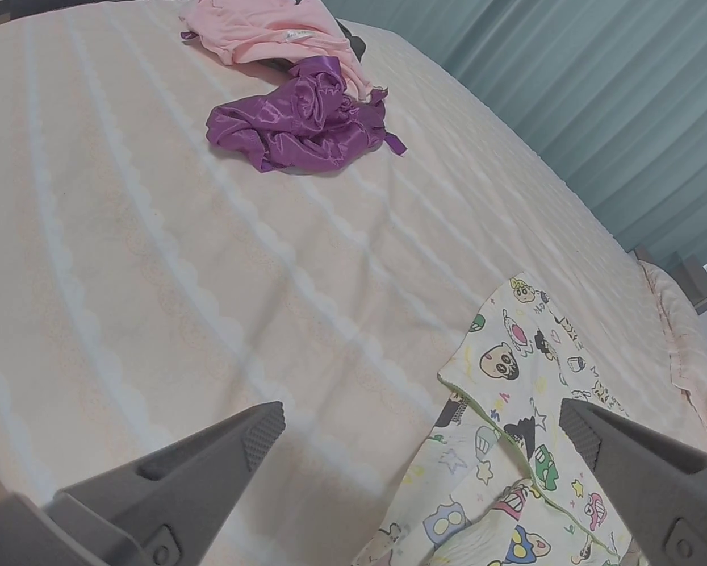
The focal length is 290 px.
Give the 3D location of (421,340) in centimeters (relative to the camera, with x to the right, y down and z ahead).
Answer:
(6.0, 5.2, 26.0)

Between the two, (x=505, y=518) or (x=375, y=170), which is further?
(x=375, y=170)

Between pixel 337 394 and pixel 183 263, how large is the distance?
0.483 feet

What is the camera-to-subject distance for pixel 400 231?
33.3 centimetres

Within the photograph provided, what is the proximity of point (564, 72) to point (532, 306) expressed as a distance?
51.93 inches

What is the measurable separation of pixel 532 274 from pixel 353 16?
6.000 feet

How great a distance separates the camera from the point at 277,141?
28.5 cm

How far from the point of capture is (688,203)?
812 millimetres

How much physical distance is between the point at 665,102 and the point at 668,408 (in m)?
1.31

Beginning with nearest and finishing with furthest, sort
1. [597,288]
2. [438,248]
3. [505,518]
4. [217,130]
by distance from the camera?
[505,518] → [217,130] → [438,248] → [597,288]

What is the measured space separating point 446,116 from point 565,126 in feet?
3.00

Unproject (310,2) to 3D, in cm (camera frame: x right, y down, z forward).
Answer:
(-9.1, -42.6, 34.7)

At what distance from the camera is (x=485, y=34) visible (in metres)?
1.02

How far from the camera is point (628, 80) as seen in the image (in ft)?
2.43

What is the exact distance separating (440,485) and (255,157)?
1.055 ft

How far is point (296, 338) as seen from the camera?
22.0 cm

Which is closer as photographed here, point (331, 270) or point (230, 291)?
point (230, 291)

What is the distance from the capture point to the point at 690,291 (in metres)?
0.84

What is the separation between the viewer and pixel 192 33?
35.0cm

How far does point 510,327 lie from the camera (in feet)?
1.02

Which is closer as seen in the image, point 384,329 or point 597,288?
point 384,329

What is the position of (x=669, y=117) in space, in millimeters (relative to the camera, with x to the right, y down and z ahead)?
(1365, -738, 694)

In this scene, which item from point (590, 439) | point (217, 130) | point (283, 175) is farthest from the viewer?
point (283, 175)
